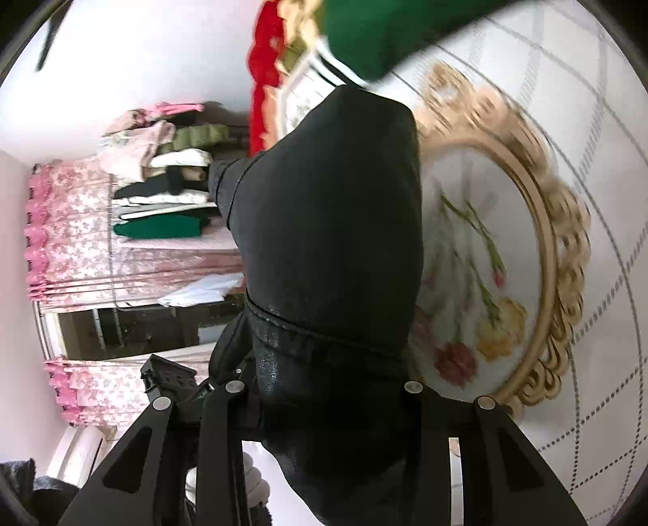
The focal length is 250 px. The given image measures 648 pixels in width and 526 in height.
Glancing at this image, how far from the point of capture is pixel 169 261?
1.654 m

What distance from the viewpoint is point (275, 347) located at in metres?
0.074

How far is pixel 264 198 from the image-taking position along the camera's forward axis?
0.078 meters

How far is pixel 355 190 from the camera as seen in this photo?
0.077 meters

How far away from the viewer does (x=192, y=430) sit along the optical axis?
0.198 ft

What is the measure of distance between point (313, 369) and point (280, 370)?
11mm

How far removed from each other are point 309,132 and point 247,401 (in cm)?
9.7

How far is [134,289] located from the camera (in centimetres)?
163.5

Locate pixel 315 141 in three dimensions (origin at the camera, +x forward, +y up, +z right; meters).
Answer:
(0.077, 0.045, -0.002)

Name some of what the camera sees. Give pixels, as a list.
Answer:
- pink frilled cover (73, 226)

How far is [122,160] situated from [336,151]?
77.43 inches

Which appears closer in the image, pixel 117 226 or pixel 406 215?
pixel 406 215

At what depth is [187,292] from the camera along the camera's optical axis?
173.4 centimetres

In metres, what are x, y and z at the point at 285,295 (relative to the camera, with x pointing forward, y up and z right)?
(0.077, -0.007, -0.011)

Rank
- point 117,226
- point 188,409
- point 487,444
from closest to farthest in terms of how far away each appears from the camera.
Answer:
point 487,444 < point 188,409 < point 117,226

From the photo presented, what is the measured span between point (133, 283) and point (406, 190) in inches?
87.10

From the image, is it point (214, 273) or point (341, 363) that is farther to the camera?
point (214, 273)

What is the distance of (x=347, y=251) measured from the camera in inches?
3.00
